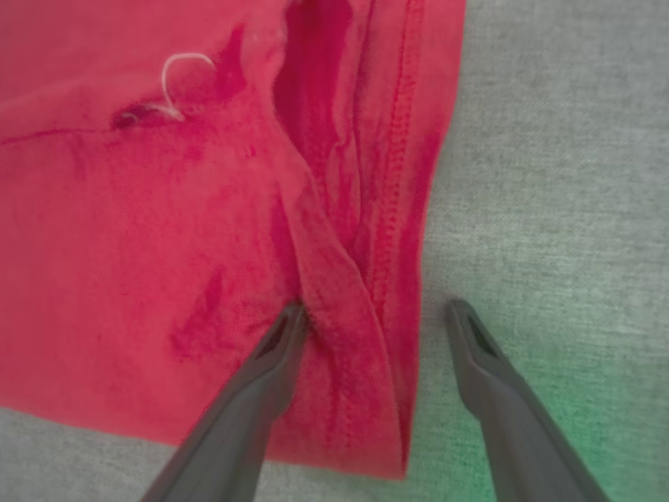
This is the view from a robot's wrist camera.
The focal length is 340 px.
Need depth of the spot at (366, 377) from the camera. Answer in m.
0.090 meters.
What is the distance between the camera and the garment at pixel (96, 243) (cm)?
12.0 centimeters.
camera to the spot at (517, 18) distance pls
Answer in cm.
9.0 centimeters.
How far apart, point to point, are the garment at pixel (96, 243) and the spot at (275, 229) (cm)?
6.5 centimeters.
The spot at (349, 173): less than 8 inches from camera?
Yes.
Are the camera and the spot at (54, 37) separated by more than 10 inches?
No.
